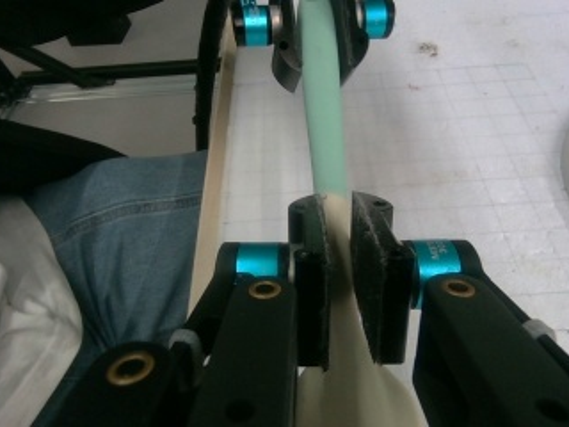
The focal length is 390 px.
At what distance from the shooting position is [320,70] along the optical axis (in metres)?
0.13

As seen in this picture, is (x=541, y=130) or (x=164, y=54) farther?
(x=164, y=54)

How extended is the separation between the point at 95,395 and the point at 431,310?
0.173ft

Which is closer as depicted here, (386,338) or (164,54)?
(386,338)

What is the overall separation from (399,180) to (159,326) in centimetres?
23.7

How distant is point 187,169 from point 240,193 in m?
0.12

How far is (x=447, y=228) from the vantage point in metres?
0.22

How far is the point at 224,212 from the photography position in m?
0.25

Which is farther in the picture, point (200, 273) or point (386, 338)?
point (200, 273)

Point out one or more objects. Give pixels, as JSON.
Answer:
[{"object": "blade", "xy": [344, 369]}]

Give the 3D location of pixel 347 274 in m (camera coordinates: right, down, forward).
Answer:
(0.017, 0.017, 0.106)

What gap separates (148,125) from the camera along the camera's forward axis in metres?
1.29

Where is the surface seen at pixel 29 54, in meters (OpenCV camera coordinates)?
(-0.854, -0.534, 1.313)

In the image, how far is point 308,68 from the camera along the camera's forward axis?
132mm

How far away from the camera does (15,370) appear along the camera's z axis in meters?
0.26

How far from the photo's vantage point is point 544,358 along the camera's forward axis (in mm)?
51

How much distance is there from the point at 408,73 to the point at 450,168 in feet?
0.34

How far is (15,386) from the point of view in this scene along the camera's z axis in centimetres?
25.4
